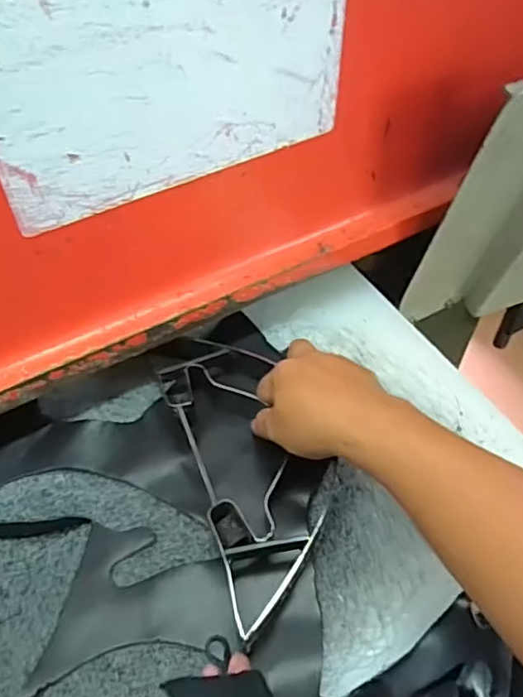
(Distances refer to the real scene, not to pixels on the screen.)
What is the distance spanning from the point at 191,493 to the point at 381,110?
1.131 ft

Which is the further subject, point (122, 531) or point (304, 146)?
point (304, 146)

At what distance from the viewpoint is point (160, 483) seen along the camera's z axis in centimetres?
46.3

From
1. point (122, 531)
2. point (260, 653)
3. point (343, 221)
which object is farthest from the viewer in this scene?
point (343, 221)

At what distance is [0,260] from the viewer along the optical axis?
1.266 ft

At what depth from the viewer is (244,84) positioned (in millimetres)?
400

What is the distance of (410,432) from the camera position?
36.1 cm

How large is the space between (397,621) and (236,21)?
39.7cm

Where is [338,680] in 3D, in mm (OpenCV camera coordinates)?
(49, 209, 375)

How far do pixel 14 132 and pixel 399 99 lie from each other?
1.005 feet

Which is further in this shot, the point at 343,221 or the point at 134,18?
the point at 343,221

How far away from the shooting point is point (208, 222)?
0.497 m

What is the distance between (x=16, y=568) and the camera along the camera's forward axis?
0.420 metres

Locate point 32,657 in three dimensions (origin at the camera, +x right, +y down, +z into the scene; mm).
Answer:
(-149, 201, 383)

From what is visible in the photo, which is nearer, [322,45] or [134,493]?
[322,45]

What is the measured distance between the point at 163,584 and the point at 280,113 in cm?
34.3

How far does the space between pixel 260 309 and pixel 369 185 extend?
0.151 m

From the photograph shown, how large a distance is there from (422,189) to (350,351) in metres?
0.164

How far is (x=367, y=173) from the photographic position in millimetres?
527

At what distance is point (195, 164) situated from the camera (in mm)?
420

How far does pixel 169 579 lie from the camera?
1.357 feet

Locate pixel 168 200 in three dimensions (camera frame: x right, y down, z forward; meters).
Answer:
(-0.072, -0.114, 0.461)

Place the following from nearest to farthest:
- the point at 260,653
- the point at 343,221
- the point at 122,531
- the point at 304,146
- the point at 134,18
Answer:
the point at 134,18
the point at 260,653
the point at 122,531
the point at 304,146
the point at 343,221
